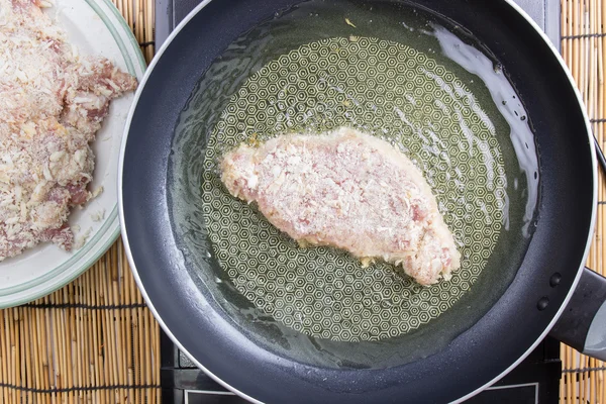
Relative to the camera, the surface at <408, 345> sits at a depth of 40.9 cm.
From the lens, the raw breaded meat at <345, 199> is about 40.0 cm away.
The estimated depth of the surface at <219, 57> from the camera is 40.4 cm.
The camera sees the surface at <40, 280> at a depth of 41.7 cm.
